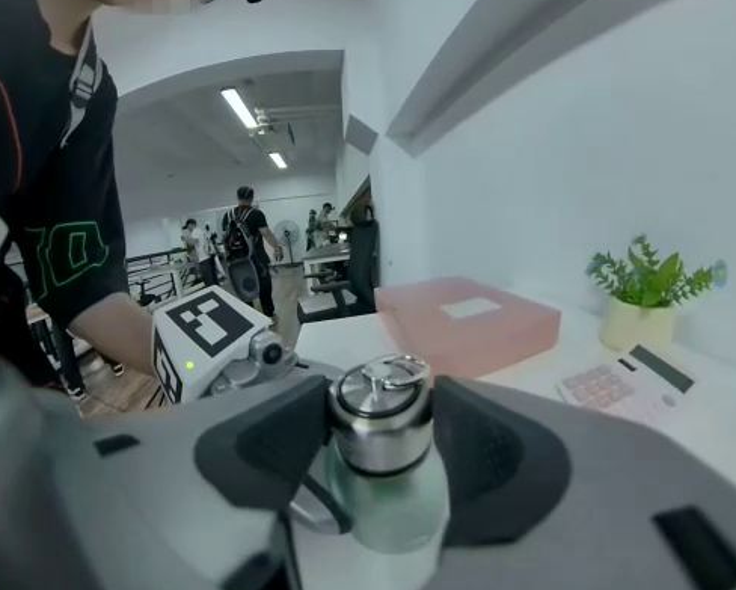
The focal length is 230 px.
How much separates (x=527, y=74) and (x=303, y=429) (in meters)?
0.769

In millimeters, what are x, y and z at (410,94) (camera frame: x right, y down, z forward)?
(161, -762, 662)

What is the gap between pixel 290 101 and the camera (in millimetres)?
2494

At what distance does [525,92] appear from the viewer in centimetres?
36.4

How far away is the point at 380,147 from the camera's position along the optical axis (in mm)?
1086

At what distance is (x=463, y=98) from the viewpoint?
592 millimetres

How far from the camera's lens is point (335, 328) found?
50.8cm

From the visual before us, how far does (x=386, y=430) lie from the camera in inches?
3.62

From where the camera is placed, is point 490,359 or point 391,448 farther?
point 490,359

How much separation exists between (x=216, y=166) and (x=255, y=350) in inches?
218.64

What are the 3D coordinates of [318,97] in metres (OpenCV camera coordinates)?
(-0.728, -2.753, 2.467)

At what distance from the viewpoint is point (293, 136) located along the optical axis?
366.7 centimetres

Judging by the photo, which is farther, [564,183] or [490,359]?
[564,183]

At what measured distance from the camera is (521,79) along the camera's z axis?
1.164 ft

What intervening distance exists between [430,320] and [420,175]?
1.028m

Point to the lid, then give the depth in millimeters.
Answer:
(380,414), 93 millimeters

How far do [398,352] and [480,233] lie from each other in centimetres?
57.2

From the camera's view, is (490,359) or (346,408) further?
(490,359)
